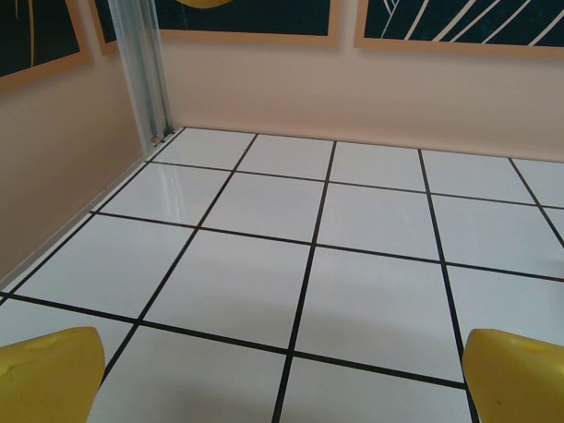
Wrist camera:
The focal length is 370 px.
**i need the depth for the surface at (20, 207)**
I'd say 0.310 meters.

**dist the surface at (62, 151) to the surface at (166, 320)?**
I get 0.232 meters.

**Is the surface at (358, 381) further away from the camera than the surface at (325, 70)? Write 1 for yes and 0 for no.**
0

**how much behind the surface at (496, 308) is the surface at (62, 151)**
0.115 meters behind.

